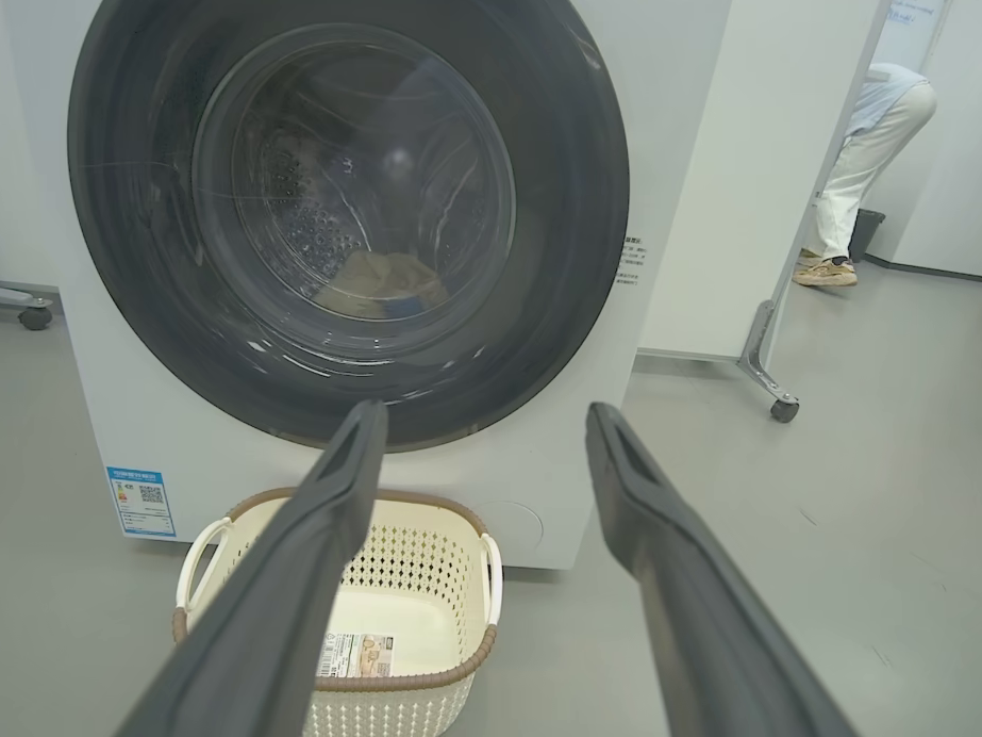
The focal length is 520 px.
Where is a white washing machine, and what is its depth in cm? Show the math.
Position in the image: (363, 174)
Endpoints: (60, 268), (655, 268)
Apparent size = 655 − 60 = 595 px
Real size ≈ 55.5 cm
Distance from the camera = focal length × real size / apparent size = 520 × 55.5 / 595 = 48.5 cm
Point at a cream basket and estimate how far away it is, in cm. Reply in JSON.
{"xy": [420, 591], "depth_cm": 61.5}
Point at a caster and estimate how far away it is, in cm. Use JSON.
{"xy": [37, 314], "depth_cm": 110.8}
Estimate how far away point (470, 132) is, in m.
0.44
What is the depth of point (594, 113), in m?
0.40
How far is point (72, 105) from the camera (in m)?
0.37
